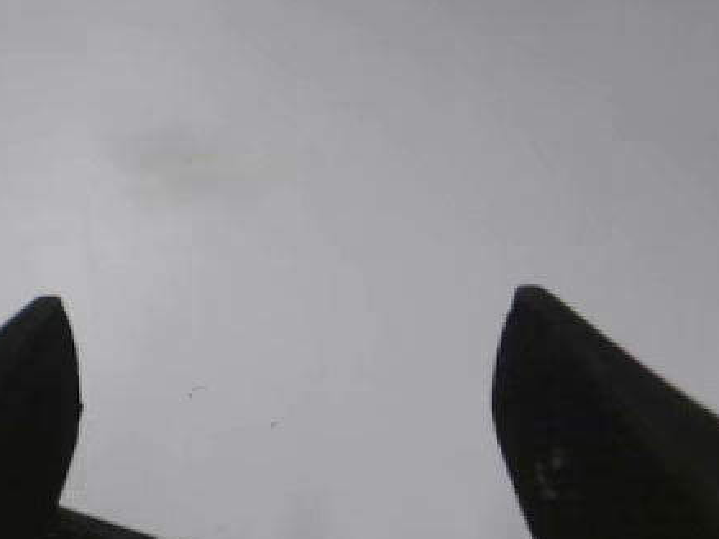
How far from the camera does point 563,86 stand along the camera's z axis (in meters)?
0.359

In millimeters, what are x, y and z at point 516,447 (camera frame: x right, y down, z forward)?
(22, 25, 119)

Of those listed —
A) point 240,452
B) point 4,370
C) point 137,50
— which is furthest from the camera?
point 137,50

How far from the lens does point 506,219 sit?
1.106 ft

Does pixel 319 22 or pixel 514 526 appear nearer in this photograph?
pixel 514 526

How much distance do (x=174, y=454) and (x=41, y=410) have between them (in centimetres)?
19.8

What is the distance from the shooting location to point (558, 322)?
0.109 m

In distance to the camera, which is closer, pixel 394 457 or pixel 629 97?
pixel 394 457

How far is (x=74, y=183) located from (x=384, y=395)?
14.8 centimetres

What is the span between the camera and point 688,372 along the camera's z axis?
32.9 cm

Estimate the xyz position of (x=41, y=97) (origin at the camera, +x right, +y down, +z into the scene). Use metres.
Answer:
(-0.133, -0.071, 0.324)

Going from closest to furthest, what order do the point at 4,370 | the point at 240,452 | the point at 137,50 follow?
1. the point at 4,370
2. the point at 240,452
3. the point at 137,50

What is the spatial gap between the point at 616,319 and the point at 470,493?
0.297ft

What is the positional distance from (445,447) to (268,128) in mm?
144

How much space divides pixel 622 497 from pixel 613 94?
303 mm

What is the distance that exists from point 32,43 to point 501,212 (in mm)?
212

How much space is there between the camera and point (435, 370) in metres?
0.315

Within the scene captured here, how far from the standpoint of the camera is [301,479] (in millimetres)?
297

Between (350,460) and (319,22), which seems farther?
(319,22)

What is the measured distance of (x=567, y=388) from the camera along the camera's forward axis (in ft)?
0.328

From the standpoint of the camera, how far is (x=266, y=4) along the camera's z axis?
13.81 inches

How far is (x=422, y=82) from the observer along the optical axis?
0.350 metres

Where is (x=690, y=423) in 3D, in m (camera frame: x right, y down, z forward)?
(0.034, 0.015, 0.087)
